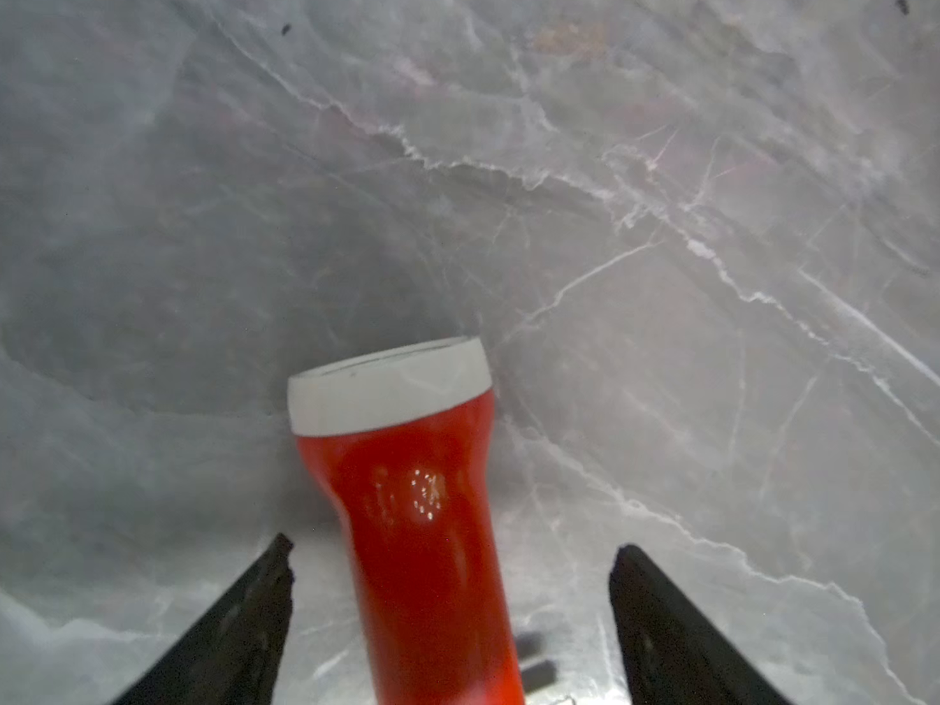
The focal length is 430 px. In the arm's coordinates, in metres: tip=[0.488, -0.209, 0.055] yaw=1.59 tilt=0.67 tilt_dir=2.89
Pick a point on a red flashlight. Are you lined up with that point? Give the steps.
Red flashlight: pixel (419, 504)
Spot straight below the gripper: (459, 563)
Error right in the image ≈ -0.009 m
Error up in the image ≈ 0.013 m
Image right, in the arm's axes = (cos(yaw), sin(yaw)) = (cos(1.59), sin(1.59)) = (-0.019, 1.000)
Image up, in the arm's axes = (-sin(yaw), cos(yaw)) = (-1.000, -0.019)
Move = error right * image right + error up * image up = -0.009 * (-0.019, 1.000) + 0.013 * (-1.000, -0.019) = (-0.013, -0.009) m
Goal = tip + move = (0.488, -0.209) + (-0.013, -0.009) = (0.475, -0.218) m
Length of the move = sqrt((-0.013)^2 + (-0.009)^2) = 0.016 m
Lined up (within 0.02 m)? 0.016 < 0.02, so yes
